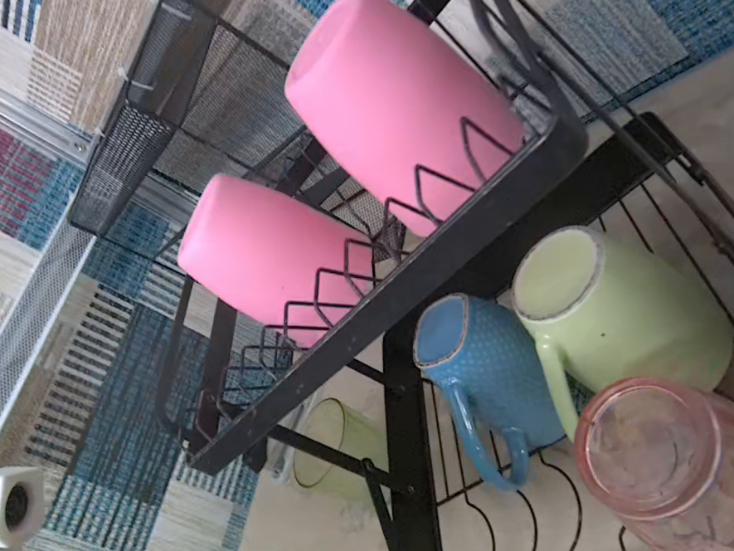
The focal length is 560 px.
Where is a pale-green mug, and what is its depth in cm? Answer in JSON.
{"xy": [615, 317], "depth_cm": 29.8}
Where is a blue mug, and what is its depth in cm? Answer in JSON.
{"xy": [478, 362], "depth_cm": 37.0}
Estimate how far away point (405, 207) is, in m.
0.29
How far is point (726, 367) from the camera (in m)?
0.33
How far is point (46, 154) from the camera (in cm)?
84.4
